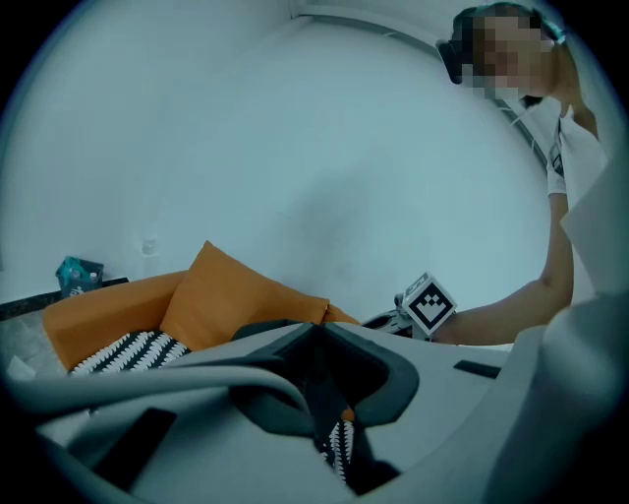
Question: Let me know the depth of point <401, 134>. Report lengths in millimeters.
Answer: 553 millimeters

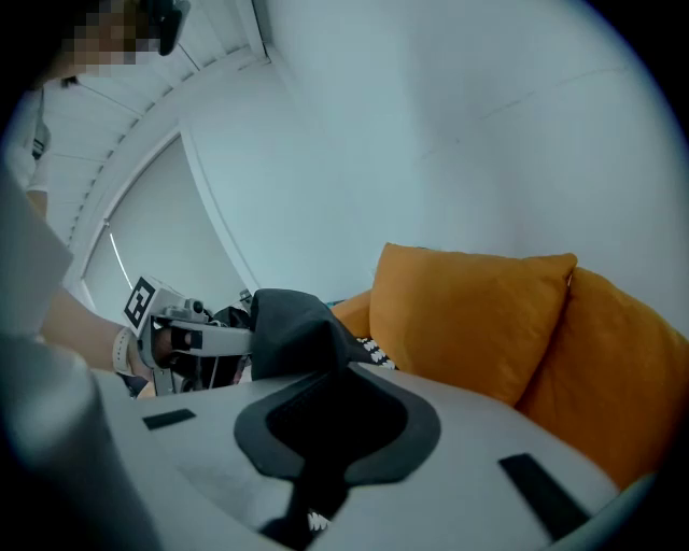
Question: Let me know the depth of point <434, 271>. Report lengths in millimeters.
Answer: 299 millimeters

